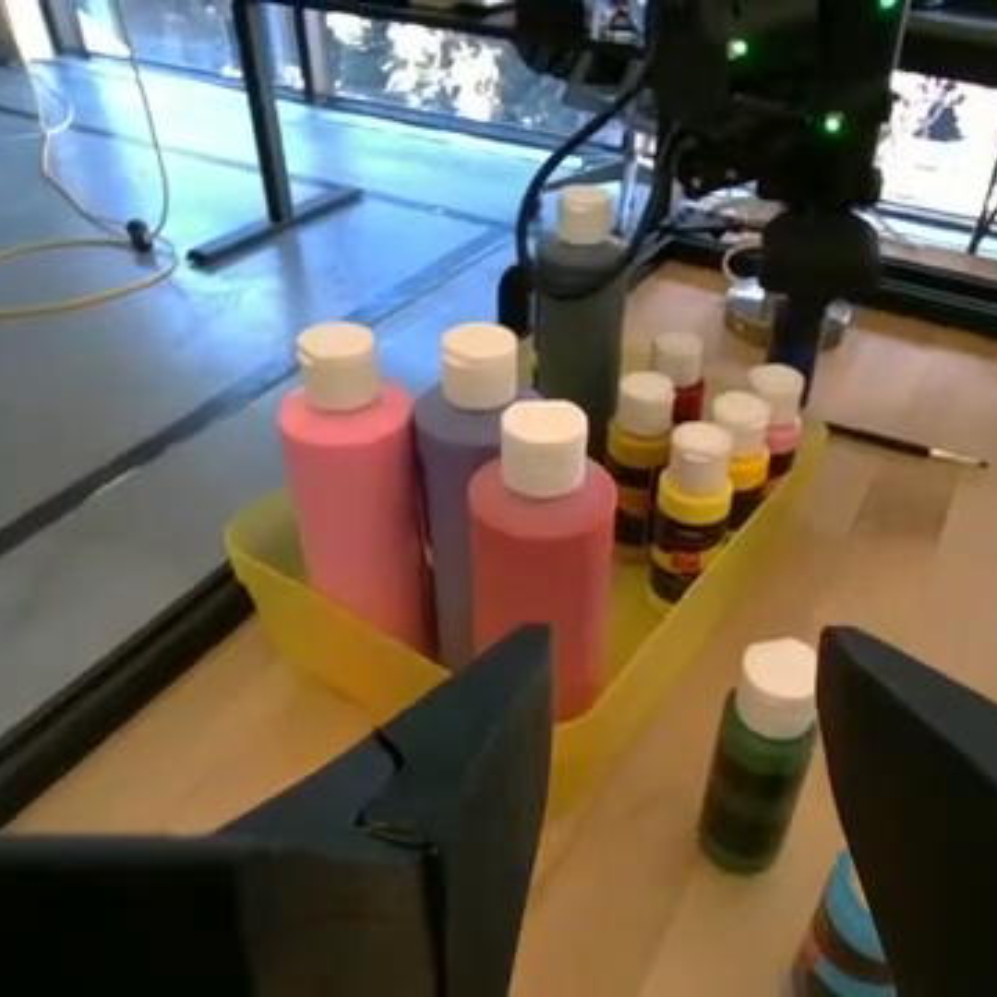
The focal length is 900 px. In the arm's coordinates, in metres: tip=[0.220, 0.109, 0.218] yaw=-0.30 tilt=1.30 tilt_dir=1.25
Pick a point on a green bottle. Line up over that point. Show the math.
Green bottle: pixel (760, 754)
Where the gripper would land: below the picture
Offset right in the picture ~ 0.054 m
Offset up in the picture ~ 0.116 m
Picture right, in the arm's axes = (cos(yaw), sin(yaw)) = (cos(-0.30), sin(-0.30)) = (0.955, -0.296)
Picture up, in the arm's axes = (-sin(yaw), cos(yaw)) = (0.296, 0.955)
Move = offset right * picture right + offset up * picture up = 0.054 * (0.955, -0.296) + 0.116 * (0.296, 0.955) = (0.086, 0.095) m
Goal = tip + move = (0.220, 0.109) + (0.086, 0.095) = (0.306, 0.204) m
Length of the move = sqrt(0.086**2 + 0.095**2) = 0.128 m
Already lined up (within 0.02 m)? 0.128 >= 0.02, so no
